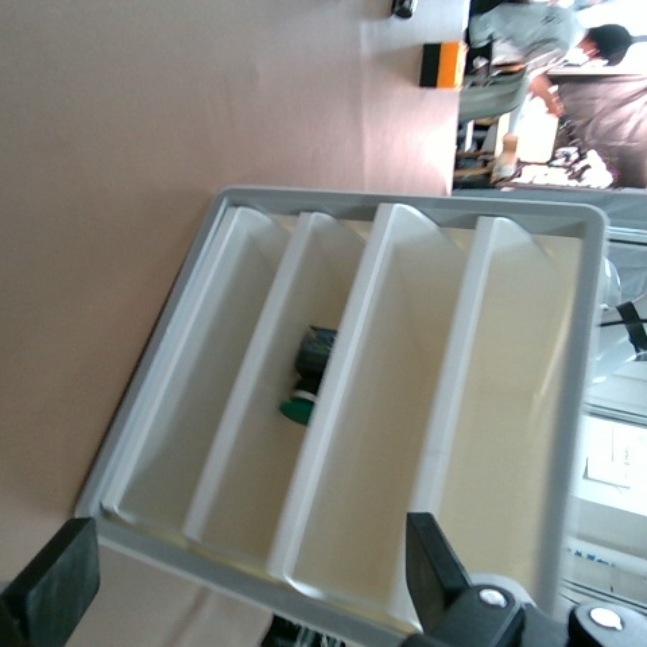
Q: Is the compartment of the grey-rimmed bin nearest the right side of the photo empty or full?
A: That compartment is empty.
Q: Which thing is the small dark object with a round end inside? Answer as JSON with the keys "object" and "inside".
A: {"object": "small dark object with a round end", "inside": "divided bin"}
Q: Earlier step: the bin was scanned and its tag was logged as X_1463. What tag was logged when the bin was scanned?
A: The tag was X_1463.
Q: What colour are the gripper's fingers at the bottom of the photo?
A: The gripper's fingers are black.
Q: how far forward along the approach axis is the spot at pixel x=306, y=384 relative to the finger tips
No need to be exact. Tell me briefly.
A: 26 centimeters forward.
